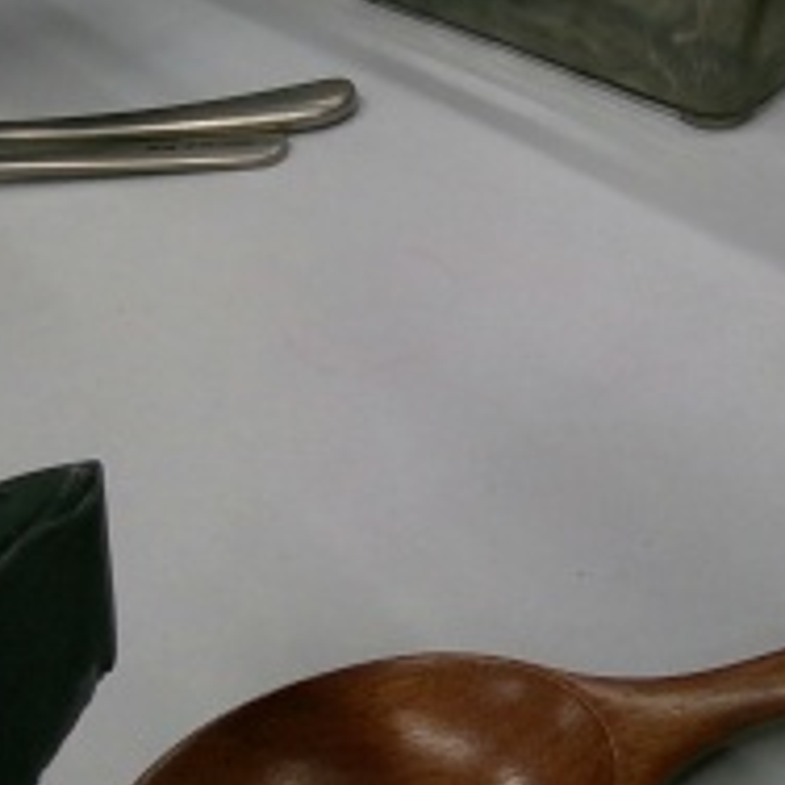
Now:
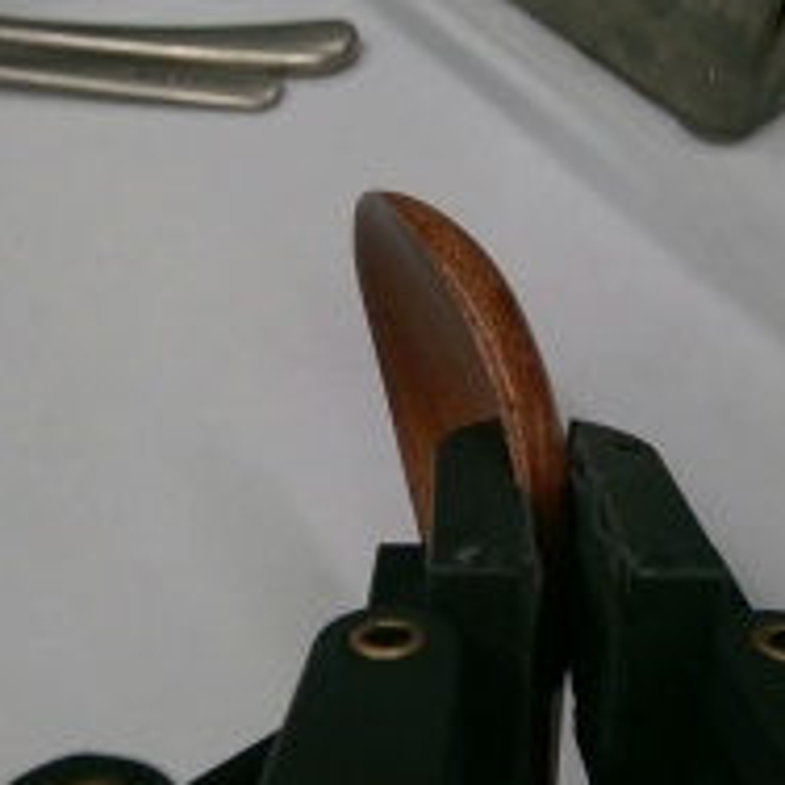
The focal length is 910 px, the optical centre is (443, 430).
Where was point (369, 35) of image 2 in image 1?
[365, 90]
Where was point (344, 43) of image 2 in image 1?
[343, 97]
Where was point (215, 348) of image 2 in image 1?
[242, 373]
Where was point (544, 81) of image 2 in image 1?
[540, 103]
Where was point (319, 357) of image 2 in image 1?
[349, 365]
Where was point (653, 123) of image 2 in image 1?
[653, 121]
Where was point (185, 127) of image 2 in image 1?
[196, 189]
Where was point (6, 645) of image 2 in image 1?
hidden
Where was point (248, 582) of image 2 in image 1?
[298, 586]
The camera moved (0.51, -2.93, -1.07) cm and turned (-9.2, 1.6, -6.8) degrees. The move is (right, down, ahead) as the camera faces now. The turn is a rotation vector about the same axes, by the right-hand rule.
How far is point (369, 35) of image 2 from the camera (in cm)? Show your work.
In image 1: (365, 90)
Lens distortion: small
Without the rotation = (365, 90) rotated by (9.2, -1.6, 6.8) degrees = (385, -99)
Parallax in y = -99 − 35 = -134 px
Pixels from centre = -99 − 430 = -529 px
Depth = (focal length × move down − pixels from centre × move ahead) / parallax = (910 × (-2.93) − (-529) × (-1.07)) / (-134) = (-2666.3 − 566.03) / (-134) = -3232.33 / (-134) = 24.1 cm
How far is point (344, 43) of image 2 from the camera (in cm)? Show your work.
In image 1: (343, 97)
Lens distortion: small
Without the rotation = (343, 97) rotated by (9.2, -1.6, 6.8) degrees = (361, -94)
Parallax in y = -94 − 43 = -137 px
Pixels from centre = -94 − 430 = -524 px
Depth = (focal length × move down − pixels from centre × move ahead) / parallax = (910 × (-2.93) − (-524) × (-1.07)) / (-137) = (-2666.3 − 560.68) / (-137) = -3226.98 / (-137) = 23.6 cm
